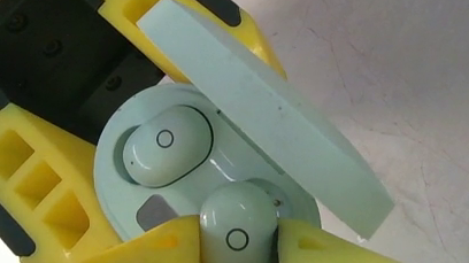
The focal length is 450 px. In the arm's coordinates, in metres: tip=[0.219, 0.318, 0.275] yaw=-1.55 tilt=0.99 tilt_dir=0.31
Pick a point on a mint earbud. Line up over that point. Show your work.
Mint earbud: pixel (237, 239)
Where the gripper would land: (238, 244)
Error right in the image ~ 0.006 m
Error up in the image ~ 0.000 m
Image right, in the arm's axes = (cos(yaw), sin(yaw)) = (cos(-1.55), sin(-1.55)) = (0.021, -1.000)
Image up, in the arm's axes = (-sin(yaw), cos(yaw)) = (1.000, 0.021)
Move = error right * image right + error up * image up = 0.006 * (0.021, -1.000) + 0.000 * (1.000, 0.021) = (0.000, -0.006) m
New position = tip + move = (0.219, 0.318) + (0.000, -0.006) = (0.219, 0.312) m
Distance to move = sqrt(0.000**2 + (-0.006)**2) = 0.006 m
Lined up before the move (within 0.02 m)? 0.006 < 0.02, so yes
